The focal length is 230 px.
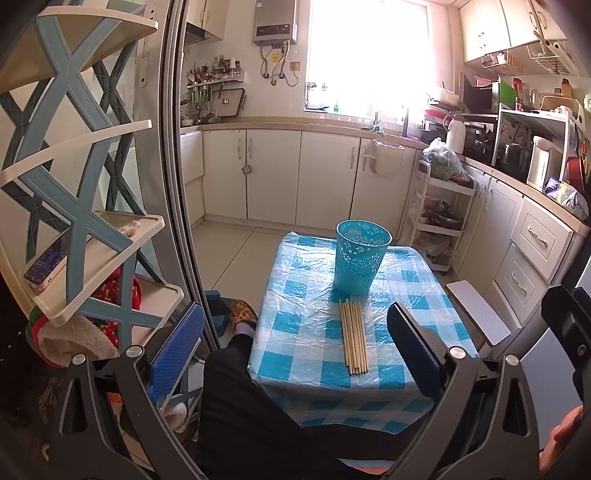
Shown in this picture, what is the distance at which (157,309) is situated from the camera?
1.255ft

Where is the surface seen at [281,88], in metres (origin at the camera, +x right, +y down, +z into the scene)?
(-0.108, -1.348, 1.688)

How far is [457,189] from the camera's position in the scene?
41.77 inches

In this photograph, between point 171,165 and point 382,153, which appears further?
point 382,153

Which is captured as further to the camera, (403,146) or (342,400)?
(403,146)

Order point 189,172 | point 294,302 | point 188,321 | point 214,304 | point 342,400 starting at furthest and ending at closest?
1. point 189,172
2. point 214,304
3. point 294,302
4. point 342,400
5. point 188,321

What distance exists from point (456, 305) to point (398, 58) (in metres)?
2.02

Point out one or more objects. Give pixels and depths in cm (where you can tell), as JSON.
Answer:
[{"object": "blue-and-cream shelf rack", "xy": [85, 229]}, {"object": "blue perforated plastic cup", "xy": [361, 257], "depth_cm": 52.0}, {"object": "blue-and-white checked cloth", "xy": [296, 355], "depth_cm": 41.4}]

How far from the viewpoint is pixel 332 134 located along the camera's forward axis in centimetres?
133.3

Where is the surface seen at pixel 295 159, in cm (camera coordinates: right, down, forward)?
(1.2, -54.3, 146.4)

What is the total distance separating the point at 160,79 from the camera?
313 millimetres

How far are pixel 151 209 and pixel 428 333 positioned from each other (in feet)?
1.76

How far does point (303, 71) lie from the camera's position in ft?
5.19

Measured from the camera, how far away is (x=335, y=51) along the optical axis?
4.876ft

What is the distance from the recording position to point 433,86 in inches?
54.68

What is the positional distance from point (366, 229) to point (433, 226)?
3.041 feet

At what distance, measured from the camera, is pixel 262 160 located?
1.51m

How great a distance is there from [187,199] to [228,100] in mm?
994
